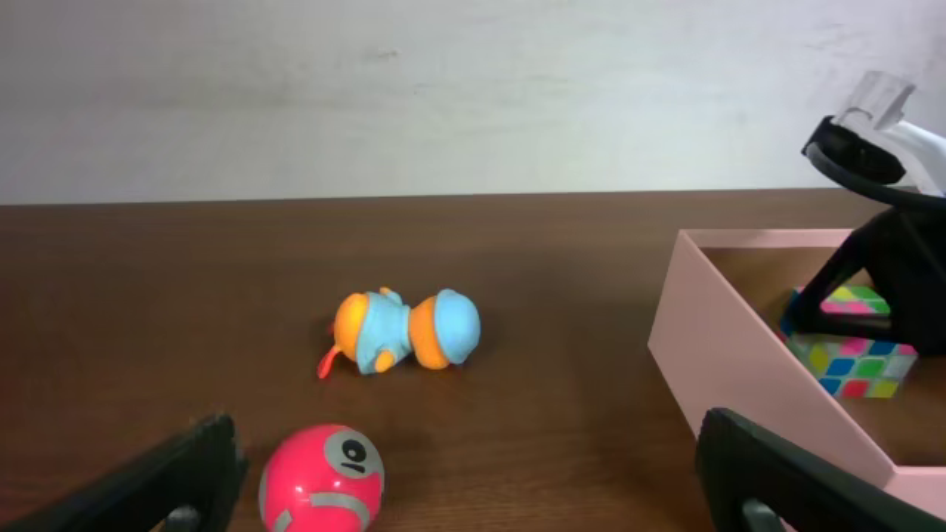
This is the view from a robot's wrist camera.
- How far in front of the end effector tip, along its axis, is the colourful cube near [859, 367]?
(A) 743 mm
(B) 365 mm
(C) 179 mm
- C
- left or right of the gripper, the colourful cube near [859, 367]?
(A) left
(B) right
- B
